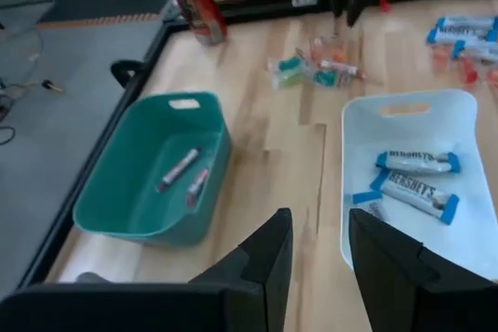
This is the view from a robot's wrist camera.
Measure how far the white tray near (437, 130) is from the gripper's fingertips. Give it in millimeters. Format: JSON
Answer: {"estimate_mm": 305}
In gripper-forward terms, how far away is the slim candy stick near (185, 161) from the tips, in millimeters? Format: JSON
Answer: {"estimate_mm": 314}
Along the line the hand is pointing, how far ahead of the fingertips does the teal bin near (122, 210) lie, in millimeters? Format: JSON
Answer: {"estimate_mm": 255}
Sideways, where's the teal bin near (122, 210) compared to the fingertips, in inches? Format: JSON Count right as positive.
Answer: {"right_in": -9.5}
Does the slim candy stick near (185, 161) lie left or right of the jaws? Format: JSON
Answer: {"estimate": "left"}
